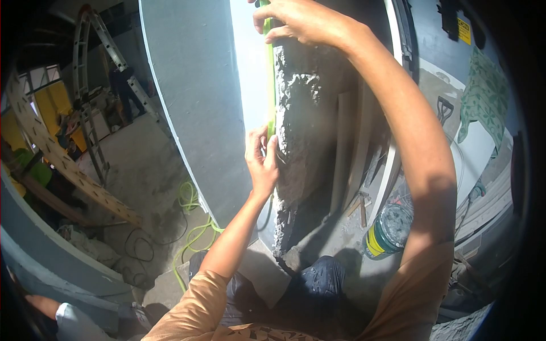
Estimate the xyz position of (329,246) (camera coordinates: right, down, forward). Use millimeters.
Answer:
(480, 468, 1019)

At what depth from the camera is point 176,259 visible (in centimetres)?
106.6

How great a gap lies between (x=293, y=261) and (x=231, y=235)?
2.625ft

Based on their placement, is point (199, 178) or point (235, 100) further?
point (199, 178)

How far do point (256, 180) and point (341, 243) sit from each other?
94.5 cm

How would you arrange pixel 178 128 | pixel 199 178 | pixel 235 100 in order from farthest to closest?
pixel 199 178, pixel 235 100, pixel 178 128

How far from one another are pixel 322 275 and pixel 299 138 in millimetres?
529

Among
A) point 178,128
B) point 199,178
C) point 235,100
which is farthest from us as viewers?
point 199,178

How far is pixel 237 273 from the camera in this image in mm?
621

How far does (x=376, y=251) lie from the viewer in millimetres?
799

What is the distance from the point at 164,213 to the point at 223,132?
1279mm

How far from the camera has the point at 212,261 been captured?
39.2 cm

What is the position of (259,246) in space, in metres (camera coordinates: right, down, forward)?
(0.016, 0.437, 1.022)

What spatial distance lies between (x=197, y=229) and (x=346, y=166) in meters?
1.136

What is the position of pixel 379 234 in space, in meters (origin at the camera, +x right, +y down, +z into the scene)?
(0.675, 0.322, 0.757)

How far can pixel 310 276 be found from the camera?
23.57 inches

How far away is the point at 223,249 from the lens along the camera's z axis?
39.8cm

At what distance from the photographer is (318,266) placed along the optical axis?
2.028 ft

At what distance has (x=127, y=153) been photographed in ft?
6.045

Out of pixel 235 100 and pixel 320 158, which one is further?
pixel 320 158

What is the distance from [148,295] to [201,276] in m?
0.886

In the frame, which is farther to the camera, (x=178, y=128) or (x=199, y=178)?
(x=199, y=178)

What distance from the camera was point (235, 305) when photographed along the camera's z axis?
497 millimetres
